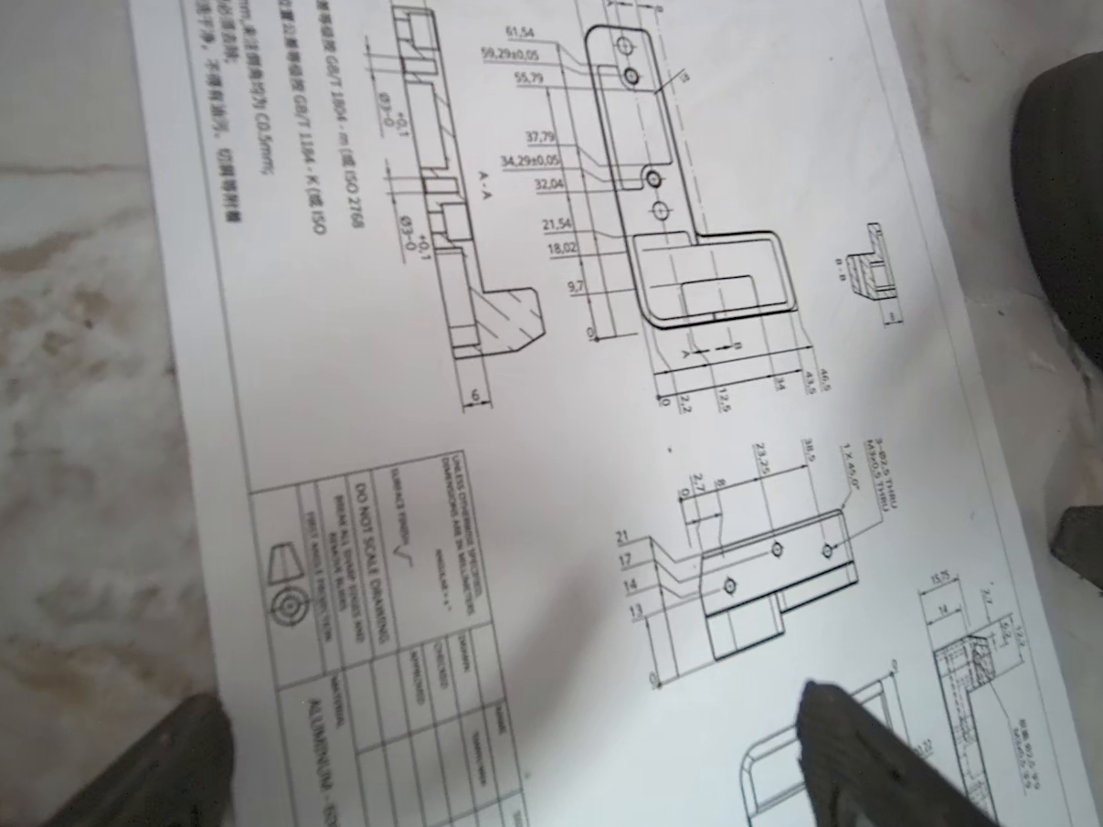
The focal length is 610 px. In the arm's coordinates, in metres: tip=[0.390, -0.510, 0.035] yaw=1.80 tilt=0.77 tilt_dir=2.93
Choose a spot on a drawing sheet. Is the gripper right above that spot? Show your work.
Drawing sheet: at (600, 467)
Spot straight below the gripper: (466, 702)
Offset right in the picture ≈ 0.029 m
Offset up in the picture ≈ 0.040 m
Picture right, in the arm's axes = (cos(yaw), sin(yaw)) = (cos(1.80), sin(1.80)) = (-0.227, 0.974)
Picture up, in the arm's axes = (-sin(yaw), cos(yaw)) = (-0.974, -0.227)
Move = offset right * picture right + offset up * picture up = 0.029 * (-0.227, 0.974) + 0.040 * (-0.974, -0.227) = (-0.046, 0.019) m
Target = tip + move = (0.390, -0.510) + (-0.046, 0.019) = (0.344, -0.491) m
Length of the move = sqrt((-0.046)^2 + 0.019^2) = 0.050 m
Lined up (within 0.02 m)? 0.050 >= 0.02, so no
